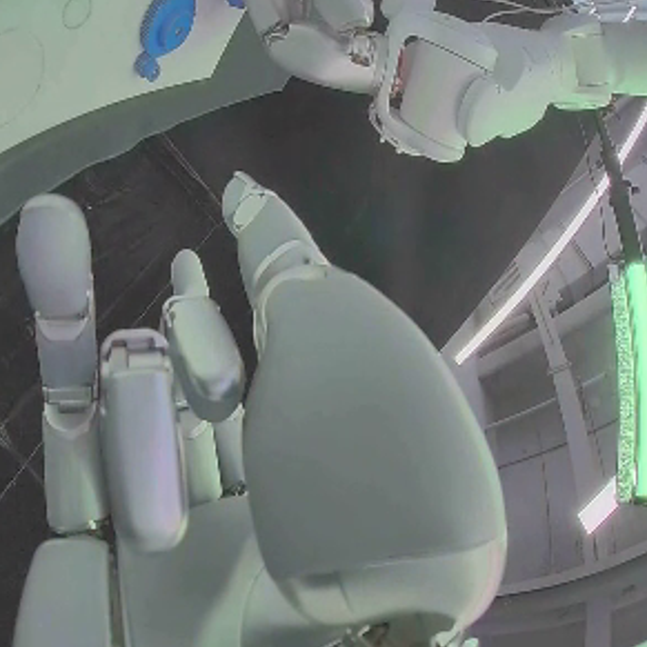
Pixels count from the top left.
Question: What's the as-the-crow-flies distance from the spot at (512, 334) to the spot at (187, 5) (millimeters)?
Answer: 3589 millimeters.

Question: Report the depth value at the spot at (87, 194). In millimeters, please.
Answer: 586 millimeters.

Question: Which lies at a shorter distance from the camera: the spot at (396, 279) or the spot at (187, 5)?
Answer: The spot at (187, 5).

